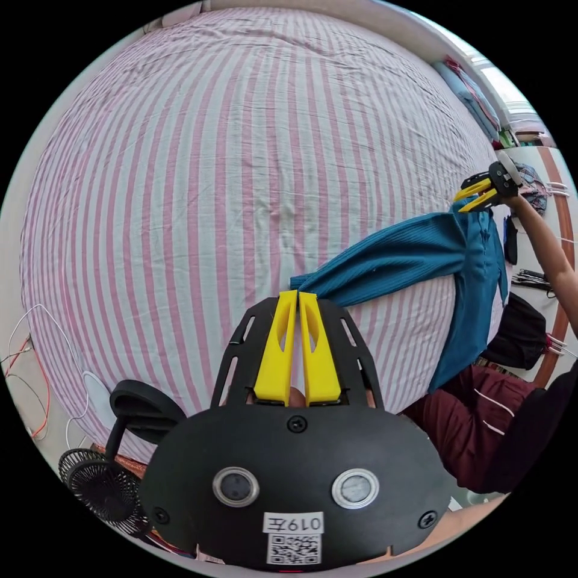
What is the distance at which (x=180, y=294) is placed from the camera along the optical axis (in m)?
0.186

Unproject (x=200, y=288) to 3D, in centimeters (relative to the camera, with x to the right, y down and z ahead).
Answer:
(-11.3, -0.4, 19.1)

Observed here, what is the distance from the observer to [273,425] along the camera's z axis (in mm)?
45

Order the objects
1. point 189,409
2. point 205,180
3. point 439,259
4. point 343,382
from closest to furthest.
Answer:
point 343,382, point 205,180, point 189,409, point 439,259

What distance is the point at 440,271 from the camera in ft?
0.946

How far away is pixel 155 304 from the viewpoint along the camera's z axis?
18.0 centimetres

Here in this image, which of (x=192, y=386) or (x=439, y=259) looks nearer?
(x=192, y=386)

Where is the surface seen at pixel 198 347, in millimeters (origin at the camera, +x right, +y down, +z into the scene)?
(-128, 75, 206)

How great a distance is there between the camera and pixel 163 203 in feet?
0.517

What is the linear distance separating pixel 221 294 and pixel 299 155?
0.706 feet

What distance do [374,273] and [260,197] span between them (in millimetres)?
203

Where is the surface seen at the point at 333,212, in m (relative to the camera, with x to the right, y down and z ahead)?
(0.058, -0.112, 0.219)

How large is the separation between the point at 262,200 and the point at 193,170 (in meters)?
0.101

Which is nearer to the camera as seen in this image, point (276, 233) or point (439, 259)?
point (276, 233)

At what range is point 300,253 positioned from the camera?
0.726ft

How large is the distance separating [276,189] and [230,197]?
0.190ft

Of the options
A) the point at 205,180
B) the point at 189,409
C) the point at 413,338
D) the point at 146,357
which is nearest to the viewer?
the point at 205,180

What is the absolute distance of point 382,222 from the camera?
0.242 m

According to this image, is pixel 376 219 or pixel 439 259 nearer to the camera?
pixel 376 219

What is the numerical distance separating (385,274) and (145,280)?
0.354 metres

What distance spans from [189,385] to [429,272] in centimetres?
47.7

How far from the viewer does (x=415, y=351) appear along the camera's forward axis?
34.1 centimetres

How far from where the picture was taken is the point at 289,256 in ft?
0.717
